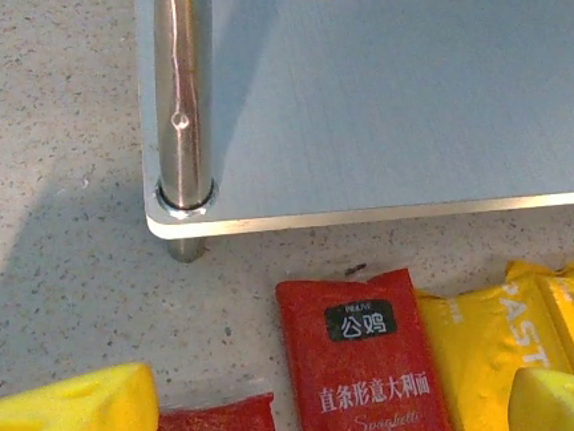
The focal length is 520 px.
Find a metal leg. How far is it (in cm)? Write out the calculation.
Pixel: (181, 45)
Edge pixels: (154, 49), (210, 48)
Size in pixels = √((210 - 154)² + (49 - 48)²) = 56 px
Physical size ≈ 1.9 cm
Depth = focal length · physical size / size in pixels = 520 · 1.9 / 56 = 17.6 cm
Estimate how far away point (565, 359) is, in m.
0.309
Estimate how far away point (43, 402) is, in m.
0.074
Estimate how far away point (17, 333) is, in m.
0.274
